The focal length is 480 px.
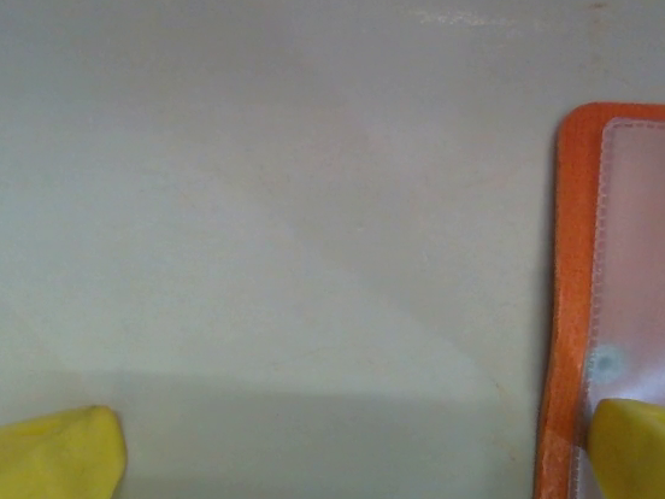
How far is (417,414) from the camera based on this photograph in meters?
0.09

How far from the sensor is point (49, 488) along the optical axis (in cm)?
7.6

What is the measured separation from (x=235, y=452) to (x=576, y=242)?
79 mm

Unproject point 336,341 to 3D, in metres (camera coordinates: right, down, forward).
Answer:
(0.001, 0.018, 0.094)

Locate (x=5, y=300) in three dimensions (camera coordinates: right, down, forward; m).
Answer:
(-0.065, 0.010, 0.094)

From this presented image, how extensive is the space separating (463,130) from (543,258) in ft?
0.10

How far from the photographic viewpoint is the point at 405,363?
0.09 metres

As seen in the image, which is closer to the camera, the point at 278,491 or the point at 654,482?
the point at 654,482

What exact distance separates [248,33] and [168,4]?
1.7cm

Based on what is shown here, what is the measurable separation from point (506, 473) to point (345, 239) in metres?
0.06

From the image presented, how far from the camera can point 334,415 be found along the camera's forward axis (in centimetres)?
9.4

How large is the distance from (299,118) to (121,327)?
0.05 m

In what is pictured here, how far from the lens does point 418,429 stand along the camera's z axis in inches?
3.70

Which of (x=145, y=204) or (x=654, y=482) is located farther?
(x=145, y=204)

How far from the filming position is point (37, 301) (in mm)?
94

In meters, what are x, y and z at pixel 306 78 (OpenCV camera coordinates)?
(-0.005, -0.033, 0.093)

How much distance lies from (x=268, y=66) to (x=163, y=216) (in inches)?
1.41

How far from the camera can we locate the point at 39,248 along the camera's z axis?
94mm

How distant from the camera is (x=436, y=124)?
3.66 inches

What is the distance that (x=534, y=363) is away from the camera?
3.68 inches
